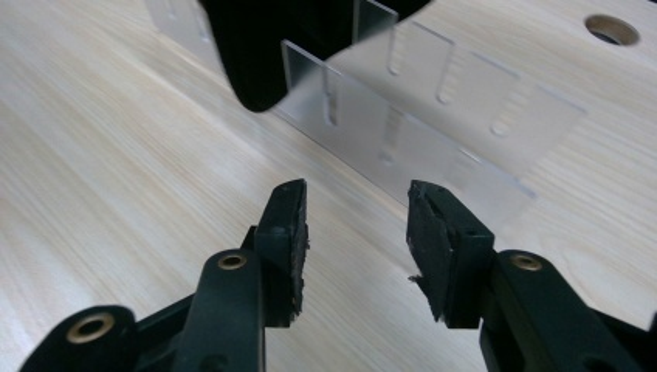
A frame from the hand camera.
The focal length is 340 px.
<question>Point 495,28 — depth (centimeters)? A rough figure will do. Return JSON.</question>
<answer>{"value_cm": 31}</answer>
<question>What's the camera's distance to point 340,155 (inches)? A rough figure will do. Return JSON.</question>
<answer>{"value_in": 8}</answer>
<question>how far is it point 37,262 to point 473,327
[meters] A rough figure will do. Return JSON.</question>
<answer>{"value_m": 0.21}</answer>
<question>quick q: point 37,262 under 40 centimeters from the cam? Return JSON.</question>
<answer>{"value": true}</answer>
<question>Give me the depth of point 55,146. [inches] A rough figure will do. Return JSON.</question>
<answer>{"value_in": 8}</answer>
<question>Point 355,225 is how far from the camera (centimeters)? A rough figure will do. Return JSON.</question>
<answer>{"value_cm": 20}</answer>
